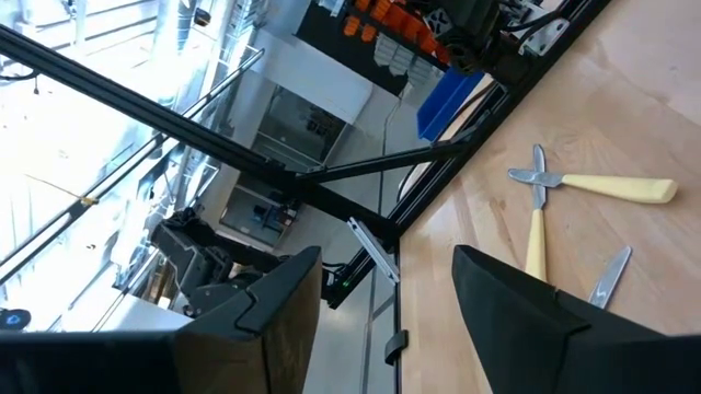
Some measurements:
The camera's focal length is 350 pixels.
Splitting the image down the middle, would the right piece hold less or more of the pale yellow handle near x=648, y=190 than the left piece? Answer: more
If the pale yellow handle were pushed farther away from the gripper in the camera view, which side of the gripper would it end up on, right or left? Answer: right
